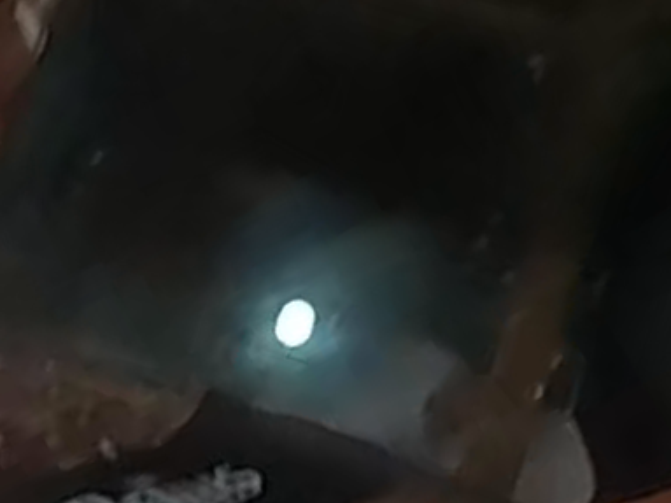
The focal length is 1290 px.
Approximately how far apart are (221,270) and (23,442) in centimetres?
38.1

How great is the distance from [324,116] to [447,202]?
144 millimetres

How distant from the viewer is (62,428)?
96.9cm

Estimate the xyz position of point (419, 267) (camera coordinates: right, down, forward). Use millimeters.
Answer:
(81, 16, 1283)

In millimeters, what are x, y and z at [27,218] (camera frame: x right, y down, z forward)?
(-300, -33, 1247)

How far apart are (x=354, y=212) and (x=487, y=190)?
12.9cm

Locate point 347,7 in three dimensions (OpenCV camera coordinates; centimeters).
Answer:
(0.9, -22.7, 125.1)

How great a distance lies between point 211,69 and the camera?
126.5 cm

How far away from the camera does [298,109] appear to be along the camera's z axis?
127.8 centimetres

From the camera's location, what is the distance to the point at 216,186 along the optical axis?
1290 millimetres

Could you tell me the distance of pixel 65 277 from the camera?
1.263m

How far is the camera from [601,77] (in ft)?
4.084

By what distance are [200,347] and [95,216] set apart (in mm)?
169

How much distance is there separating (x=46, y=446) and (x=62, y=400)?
0.037 meters

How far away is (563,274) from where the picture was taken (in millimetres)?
1220

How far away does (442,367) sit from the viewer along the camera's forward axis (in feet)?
4.197

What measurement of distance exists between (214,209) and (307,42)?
18.3 centimetres

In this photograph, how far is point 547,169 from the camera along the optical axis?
4.092 ft
